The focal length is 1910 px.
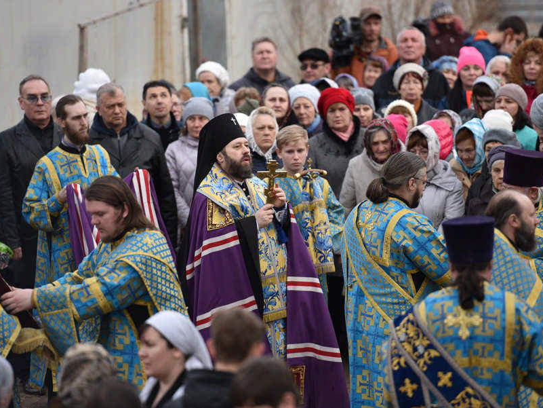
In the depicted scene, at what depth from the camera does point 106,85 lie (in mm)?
16082

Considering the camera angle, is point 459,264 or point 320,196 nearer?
point 459,264

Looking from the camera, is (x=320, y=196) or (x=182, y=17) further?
(x=182, y=17)

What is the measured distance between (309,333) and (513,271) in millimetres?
3478

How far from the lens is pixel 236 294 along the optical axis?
483 inches

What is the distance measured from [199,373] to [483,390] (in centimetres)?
137

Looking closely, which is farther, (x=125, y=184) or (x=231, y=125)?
(x=231, y=125)

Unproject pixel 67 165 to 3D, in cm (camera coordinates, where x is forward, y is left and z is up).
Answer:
(1422, 152, 29)

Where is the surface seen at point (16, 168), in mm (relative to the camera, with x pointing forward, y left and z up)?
(15662, 2087, 289)

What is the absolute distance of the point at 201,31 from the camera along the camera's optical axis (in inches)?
1018

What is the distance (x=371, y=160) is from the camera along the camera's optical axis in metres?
15.8

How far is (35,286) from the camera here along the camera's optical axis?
14.4m

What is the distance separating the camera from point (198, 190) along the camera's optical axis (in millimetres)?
12579

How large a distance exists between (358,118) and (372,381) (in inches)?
263

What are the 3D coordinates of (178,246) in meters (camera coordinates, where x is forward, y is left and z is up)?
(16.89, 0.82, -0.37)

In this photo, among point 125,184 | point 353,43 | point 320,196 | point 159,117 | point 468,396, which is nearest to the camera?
point 468,396

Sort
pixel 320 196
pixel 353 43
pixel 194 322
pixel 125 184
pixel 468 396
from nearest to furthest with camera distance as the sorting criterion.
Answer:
pixel 468 396
pixel 125 184
pixel 194 322
pixel 320 196
pixel 353 43

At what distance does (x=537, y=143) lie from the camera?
53.1ft

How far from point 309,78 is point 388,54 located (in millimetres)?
2702

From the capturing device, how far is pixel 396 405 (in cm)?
857

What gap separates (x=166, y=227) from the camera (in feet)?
52.6

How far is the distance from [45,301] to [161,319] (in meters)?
1.92

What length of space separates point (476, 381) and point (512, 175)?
3.36m
